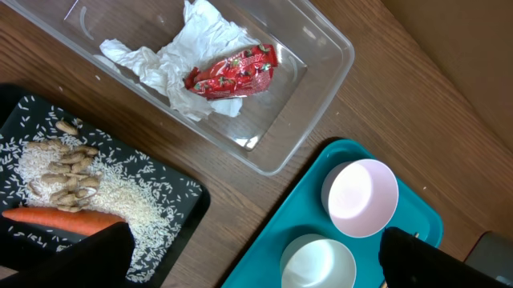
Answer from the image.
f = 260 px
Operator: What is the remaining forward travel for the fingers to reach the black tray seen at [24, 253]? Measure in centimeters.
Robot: 15.8
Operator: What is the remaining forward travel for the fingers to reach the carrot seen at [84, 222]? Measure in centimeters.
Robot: 17.5
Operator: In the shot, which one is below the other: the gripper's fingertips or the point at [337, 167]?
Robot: the gripper's fingertips
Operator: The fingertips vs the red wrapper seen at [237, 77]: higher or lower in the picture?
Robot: lower
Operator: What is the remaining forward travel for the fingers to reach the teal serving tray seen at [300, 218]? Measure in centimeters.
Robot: 25.1
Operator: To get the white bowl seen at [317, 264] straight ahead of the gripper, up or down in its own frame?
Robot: down
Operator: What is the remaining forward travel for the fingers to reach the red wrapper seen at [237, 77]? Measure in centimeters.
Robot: 24.3
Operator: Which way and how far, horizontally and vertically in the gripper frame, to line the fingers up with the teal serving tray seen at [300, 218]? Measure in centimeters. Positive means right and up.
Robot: 6.7, -21.7
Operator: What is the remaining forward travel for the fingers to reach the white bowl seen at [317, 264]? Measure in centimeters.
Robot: 21.3
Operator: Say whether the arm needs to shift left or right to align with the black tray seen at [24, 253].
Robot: left
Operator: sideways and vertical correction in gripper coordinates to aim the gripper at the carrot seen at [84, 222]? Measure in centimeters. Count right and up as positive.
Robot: -21.6, -15.7
